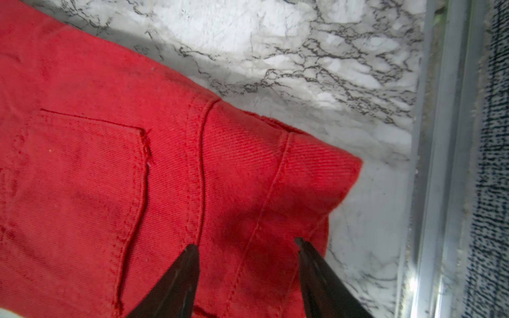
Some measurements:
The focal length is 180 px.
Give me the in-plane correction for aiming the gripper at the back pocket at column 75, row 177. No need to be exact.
Move the gripper 5 in to the left and 1 in up.
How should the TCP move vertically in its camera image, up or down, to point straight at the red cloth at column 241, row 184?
Camera frame says up.
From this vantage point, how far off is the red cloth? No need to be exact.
4 in, roughly.
